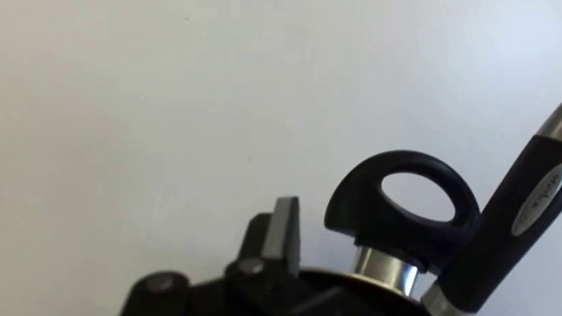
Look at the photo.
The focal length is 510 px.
[request] In this picture, how far from the camera is the ladle near (524, 206) in inches? Roughly is fine.
[reply] Approximately 8 inches.
[request] How far do you reckon the surface at (244, 251) is from the ladle near (524, 206) in inches? Roughly is fine.
[reply] That's roughly 5 inches.
[request] Estimate, in the real 3D scene, the distance from the surface at (450, 62) to the surface at (341, 42). Answer in inches. Roughly is fine.
[reply] 4 inches or so.
[request] Is the surface at (244, 251) nearer the camera than the surface at (450, 62), or is it the reverse?
[reply] Should be the surface at (244, 251).
[request] Would the surface at (95, 79) be more than 27 inches from the camera in this shot?
[reply] nope
